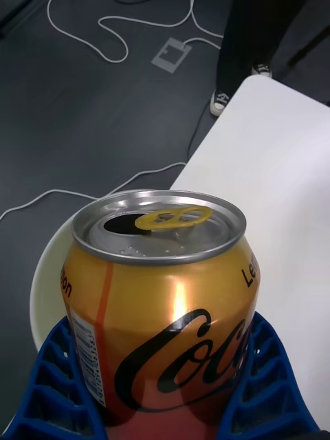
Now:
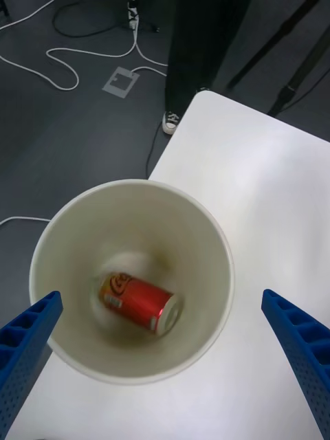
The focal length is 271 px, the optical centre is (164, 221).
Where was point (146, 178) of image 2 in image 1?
[187, 161]
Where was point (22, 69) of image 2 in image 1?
[73, 39]
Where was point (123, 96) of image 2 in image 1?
[172, 71]
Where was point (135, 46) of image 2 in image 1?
[191, 14]
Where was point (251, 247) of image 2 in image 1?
[283, 261]
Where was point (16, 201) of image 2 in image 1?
[59, 174]
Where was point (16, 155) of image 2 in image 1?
[61, 128]
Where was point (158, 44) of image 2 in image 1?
[216, 11]
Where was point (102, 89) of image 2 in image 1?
[151, 62]
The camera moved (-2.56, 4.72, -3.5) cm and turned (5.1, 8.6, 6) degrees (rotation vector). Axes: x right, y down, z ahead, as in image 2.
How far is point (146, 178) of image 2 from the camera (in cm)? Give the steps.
Same point in image 1: (187, 161)
Lens distortion: small
With the camera's turn undone = (187, 161) rotated by (-5.1, -8.6, -6) degrees = (141, 186)
Shift in y = 186 - 178 = 8 px, too small to triangulate
Depth by eye ≈ 143.5 cm
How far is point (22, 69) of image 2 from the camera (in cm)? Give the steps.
Same point in image 1: (73, 39)
Lens distortion: small
With the camera's turn undone = (73, 39) rotated by (-5.1, -8.6, -6) degrees = (13, 74)
Shift in x = 13 - 22 = -9 px, too small to triangulate
Depth by eye ≈ 165.6 cm
